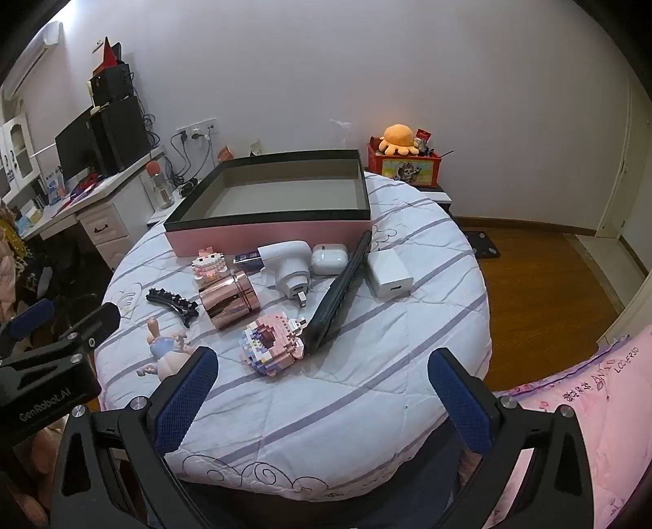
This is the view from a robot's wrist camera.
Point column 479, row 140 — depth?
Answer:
107.5 cm
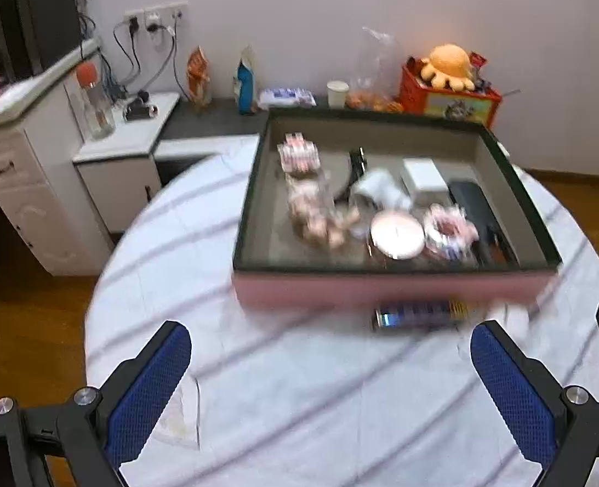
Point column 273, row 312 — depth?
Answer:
27.4 cm
